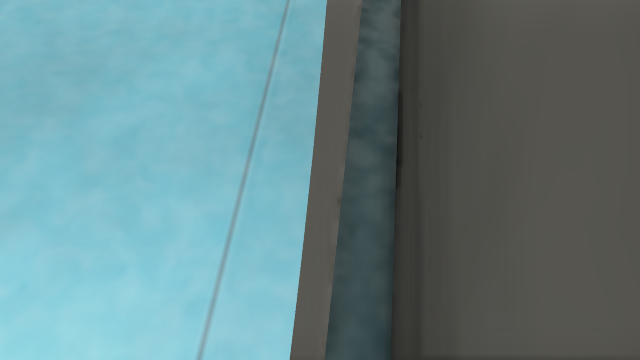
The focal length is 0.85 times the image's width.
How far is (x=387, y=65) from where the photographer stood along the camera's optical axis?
100.9cm

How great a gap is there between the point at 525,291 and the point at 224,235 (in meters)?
0.590

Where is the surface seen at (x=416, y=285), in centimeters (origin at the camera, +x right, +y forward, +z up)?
(9.2, 52.2, -10.1)

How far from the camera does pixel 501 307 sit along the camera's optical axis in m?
0.255

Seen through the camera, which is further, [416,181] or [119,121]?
[119,121]

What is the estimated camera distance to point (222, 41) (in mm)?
1037

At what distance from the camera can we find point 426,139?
557mm

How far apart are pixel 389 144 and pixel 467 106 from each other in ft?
1.680

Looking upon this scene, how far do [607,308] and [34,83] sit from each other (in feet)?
3.292

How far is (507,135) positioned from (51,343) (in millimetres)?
619

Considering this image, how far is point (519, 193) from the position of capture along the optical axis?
246mm

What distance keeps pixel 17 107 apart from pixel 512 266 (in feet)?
2.975

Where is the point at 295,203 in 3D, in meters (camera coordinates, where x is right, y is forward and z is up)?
(-0.036, 0.810, -0.035)

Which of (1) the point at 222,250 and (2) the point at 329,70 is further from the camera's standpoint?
(1) the point at 222,250

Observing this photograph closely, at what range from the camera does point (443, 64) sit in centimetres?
49.8

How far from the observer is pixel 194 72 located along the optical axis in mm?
981

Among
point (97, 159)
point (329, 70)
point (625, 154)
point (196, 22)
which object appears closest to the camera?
point (329, 70)

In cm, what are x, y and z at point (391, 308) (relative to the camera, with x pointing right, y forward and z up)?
(9.3, 71.1, -16.7)

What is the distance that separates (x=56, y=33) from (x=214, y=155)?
0.445 metres

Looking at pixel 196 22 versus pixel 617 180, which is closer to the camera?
pixel 617 180

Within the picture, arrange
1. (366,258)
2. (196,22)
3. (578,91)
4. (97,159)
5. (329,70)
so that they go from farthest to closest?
(196,22) → (97,159) → (366,258) → (578,91) → (329,70)

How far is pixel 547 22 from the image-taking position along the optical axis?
0.233 metres

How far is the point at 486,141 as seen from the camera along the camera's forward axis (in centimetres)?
31.4
